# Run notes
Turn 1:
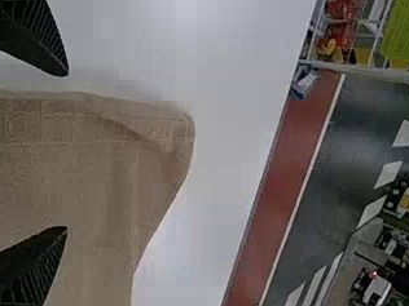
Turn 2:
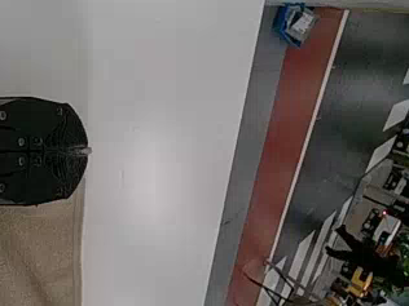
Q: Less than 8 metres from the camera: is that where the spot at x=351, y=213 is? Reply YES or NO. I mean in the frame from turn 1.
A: YES
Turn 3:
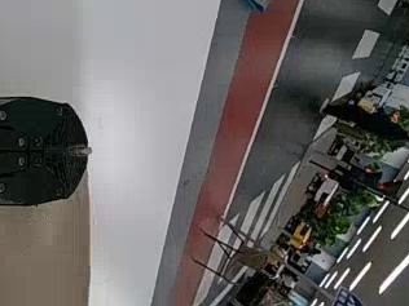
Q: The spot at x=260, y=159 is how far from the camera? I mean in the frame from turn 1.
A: approximately 0.58 metres
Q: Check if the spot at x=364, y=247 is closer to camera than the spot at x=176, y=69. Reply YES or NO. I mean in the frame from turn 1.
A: NO
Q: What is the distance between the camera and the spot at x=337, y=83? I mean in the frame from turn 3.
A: approximately 5.74 metres
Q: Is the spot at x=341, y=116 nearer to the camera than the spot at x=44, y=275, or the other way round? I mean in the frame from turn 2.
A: the spot at x=44, y=275
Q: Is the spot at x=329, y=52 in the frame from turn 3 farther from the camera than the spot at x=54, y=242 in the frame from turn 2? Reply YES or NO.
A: YES
